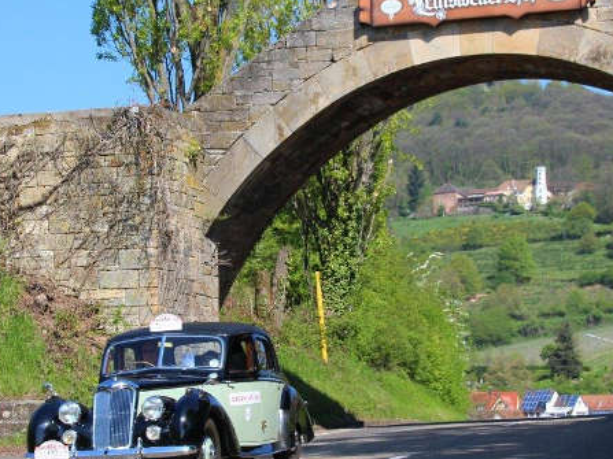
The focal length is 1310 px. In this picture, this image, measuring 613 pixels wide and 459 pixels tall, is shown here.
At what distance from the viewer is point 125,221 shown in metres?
20.8

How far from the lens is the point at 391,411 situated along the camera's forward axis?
28941 mm

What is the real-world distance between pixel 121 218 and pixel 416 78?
5.39 m

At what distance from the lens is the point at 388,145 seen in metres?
30.3

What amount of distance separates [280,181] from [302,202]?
6532mm

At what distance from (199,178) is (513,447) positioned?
8781 mm

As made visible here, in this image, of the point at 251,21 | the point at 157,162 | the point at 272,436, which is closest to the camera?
the point at 272,436

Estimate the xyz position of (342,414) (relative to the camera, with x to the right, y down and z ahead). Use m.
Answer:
(0.70, 3.64, 25.94)

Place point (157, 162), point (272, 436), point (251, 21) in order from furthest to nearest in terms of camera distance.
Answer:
point (251, 21) → point (157, 162) → point (272, 436)

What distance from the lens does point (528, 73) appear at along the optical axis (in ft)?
72.4

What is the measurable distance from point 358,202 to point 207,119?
28.4 feet

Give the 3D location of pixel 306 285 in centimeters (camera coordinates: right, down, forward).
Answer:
(0, 132, 3097)

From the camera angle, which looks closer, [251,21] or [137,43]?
[137,43]

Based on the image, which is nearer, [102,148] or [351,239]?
[102,148]

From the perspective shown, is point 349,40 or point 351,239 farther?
point 351,239

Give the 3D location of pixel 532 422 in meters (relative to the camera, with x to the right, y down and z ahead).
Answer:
(3.84, 3.28, 22.26)

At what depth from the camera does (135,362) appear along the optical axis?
13054 millimetres

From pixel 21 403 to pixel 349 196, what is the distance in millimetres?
14643

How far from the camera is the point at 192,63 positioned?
23.5 metres

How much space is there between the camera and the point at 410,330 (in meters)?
33.0

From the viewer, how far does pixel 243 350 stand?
1339 centimetres

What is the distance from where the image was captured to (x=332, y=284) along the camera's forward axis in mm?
30351

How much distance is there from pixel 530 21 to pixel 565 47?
0.71 meters
